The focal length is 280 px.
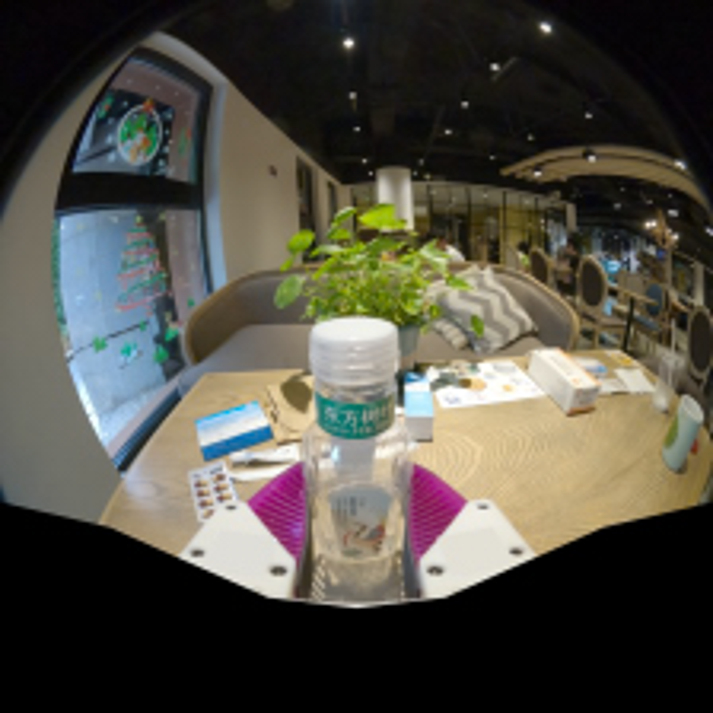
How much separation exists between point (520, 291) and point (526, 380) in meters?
1.053

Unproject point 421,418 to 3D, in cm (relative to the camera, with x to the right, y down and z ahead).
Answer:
(8.0, 7.7, 33.1)

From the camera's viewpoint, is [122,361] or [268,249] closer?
[122,361]

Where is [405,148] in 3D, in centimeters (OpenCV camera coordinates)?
(90.6, -385.5, 403.1)

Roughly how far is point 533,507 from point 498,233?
6709 mm

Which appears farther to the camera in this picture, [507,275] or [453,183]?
[453,183]

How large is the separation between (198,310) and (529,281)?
1.645 meters

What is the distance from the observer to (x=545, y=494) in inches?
8.86

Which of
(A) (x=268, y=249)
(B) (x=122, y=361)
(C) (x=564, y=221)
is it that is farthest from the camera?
(C) (x=564, y=221)

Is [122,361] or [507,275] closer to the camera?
[122,361]

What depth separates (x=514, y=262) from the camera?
3265 millimetres

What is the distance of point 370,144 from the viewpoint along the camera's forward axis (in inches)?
158.51

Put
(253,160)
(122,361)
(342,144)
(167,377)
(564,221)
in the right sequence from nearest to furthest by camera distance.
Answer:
(122,361) → (167,377) → (253,160) → (342,144) → (564,221)

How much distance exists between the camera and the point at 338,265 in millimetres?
371

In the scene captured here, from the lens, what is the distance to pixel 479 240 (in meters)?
5.511

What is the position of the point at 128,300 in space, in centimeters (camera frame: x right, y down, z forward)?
(-96.0, -23.1, 84.9)

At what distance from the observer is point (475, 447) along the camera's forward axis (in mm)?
322

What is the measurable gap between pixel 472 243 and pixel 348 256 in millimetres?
6296

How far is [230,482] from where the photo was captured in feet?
0.908

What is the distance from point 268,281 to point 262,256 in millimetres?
943

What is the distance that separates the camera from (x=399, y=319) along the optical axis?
0.393 metres

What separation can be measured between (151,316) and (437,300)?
4.419 feet

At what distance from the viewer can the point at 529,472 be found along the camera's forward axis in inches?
10.33
